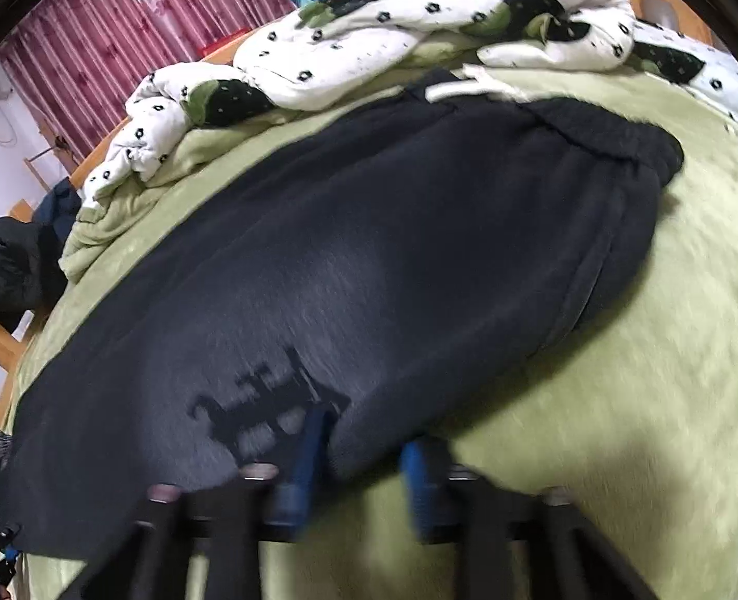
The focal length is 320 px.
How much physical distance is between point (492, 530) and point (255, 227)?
0.181 meters

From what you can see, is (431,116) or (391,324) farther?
(431,116)

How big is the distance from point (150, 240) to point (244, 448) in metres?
0.451

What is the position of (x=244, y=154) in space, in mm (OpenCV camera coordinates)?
(-208, -253, 478)

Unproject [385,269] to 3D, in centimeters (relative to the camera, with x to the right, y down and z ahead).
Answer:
(0.7, -1.3, 13.3)

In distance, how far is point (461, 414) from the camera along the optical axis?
105 mm

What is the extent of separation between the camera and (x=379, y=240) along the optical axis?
5.55 inches

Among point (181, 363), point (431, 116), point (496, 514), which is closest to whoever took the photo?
point (496, 514)

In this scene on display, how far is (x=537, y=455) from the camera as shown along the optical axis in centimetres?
8.6

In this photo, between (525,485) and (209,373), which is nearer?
(525,485)

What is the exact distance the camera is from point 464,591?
0.038 meters

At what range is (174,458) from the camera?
0.116 meters

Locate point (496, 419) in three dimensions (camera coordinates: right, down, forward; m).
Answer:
(0.045, 0.041, 0.099)

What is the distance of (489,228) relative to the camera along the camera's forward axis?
0.129 meters

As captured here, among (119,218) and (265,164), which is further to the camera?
(119,218)

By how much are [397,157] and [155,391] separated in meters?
0.185

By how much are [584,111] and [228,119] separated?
59.3 centimetres

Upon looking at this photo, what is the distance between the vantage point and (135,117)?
470 mm

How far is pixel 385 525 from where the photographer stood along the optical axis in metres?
0.089

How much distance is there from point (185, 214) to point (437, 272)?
413 mm

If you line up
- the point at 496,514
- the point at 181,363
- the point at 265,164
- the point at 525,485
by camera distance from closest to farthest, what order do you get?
the point at 496,514 < the point at 525,485 < the point at 181,363 < the point at 265,164

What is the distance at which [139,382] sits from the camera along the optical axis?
5.87 inches
